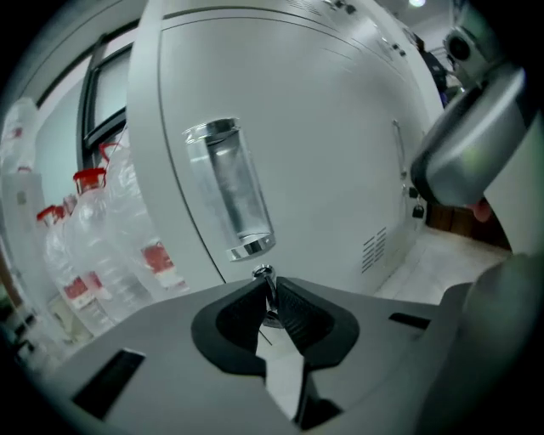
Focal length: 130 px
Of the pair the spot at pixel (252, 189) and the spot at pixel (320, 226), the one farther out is the spot at pixel (320, 226).
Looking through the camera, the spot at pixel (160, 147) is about 8 cm away.
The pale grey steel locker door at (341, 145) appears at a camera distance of 12 cm.
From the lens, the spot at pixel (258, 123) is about 10 cm away.
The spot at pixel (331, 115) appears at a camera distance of 11 cm.
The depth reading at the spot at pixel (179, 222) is 10 cm.
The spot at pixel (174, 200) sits 9 cm from the camera.
